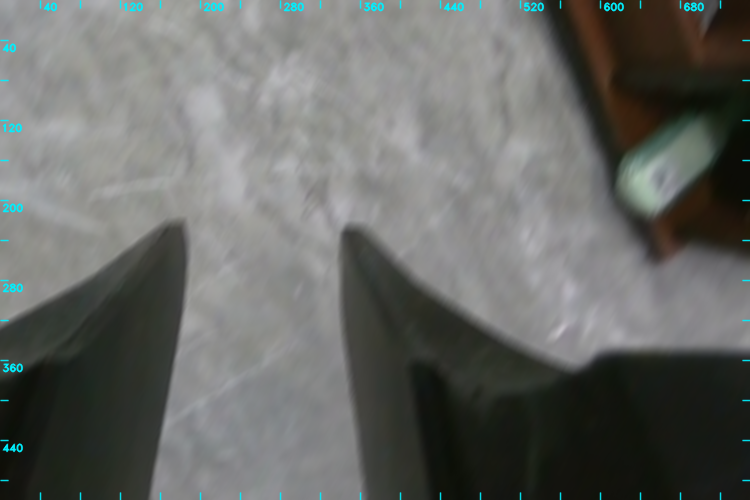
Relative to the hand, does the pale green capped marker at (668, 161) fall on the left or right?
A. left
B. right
B. right
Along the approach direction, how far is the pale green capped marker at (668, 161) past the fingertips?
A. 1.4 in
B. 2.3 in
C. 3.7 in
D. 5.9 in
C. 3.7 in
